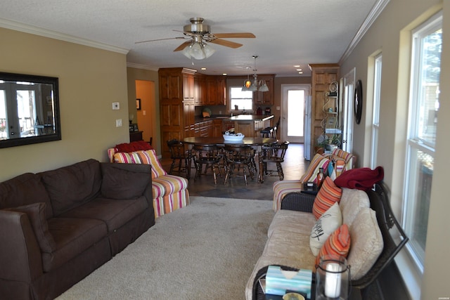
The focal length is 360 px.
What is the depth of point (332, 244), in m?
2.117
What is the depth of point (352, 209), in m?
2.607
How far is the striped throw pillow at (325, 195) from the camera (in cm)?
316.6
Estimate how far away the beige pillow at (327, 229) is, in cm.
254.7
